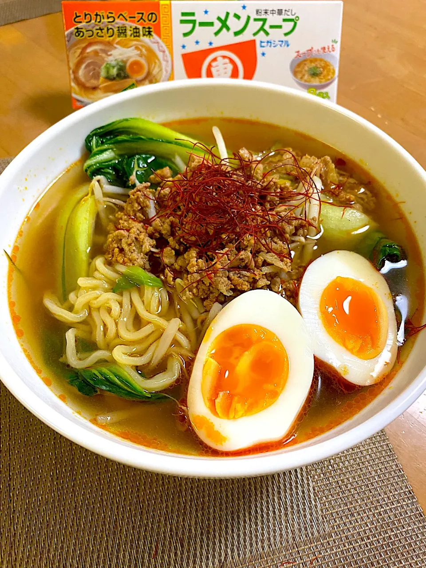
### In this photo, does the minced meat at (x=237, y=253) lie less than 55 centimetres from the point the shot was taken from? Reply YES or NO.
YES

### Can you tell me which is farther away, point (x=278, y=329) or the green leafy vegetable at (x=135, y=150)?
The green leafy vegetable at (x=135, y=150)

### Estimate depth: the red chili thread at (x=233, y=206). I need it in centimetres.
About 23 centimetres

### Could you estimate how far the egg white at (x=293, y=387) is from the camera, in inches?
About 8 inches

